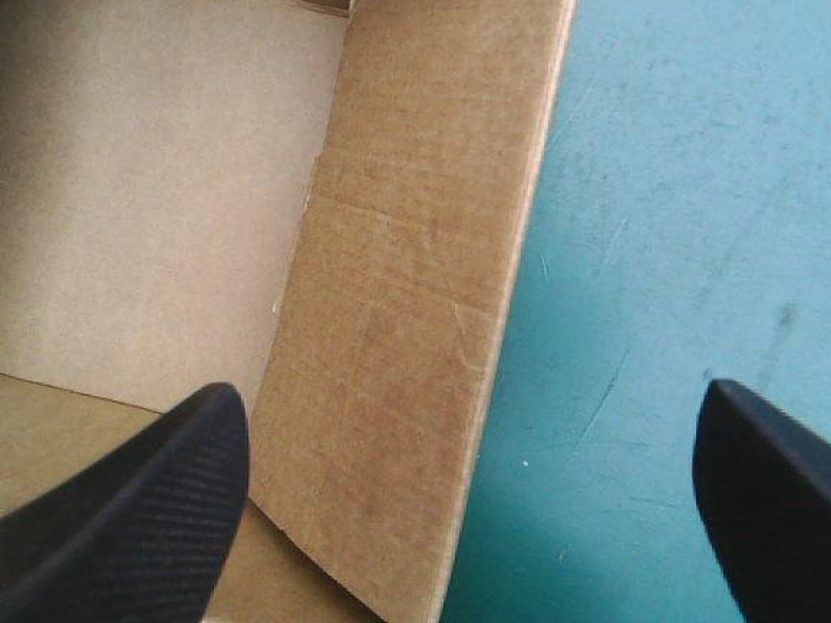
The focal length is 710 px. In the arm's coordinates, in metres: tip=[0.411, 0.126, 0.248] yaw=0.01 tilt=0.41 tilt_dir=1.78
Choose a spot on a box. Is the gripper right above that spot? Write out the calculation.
Box: pixel (182, 253)
Where the gripper would land: (477, 393)
Offset right in the image ≈ -0.128 m
Offset up in the image ≈ 0.032 m
Image right, in the arm's axes = (cos(yaw), sin(yaw)) = (cos(0.01), sin(0.01)) = (1.000, 0.010)
Image up, in the arm's axes = (-sin(yaw), cos(yaw)) = (-0.010, 1.000)
Move = offset right * image right + offset up * image up = -0.128 * (1.000, 0.010) + 0.032 * (-0.010, 1.000) = (-0.128, 0.031) m
New position = tip + move = (0.411, 0.126) + (-0.128, 0.031) = (0.283, 0.157) m
Distance to move = sqrt((-0.128)^2 + 0.031^2) = 0.132 m
Lined up (within 0.02 m)? 0.132 >= 0.02, so no
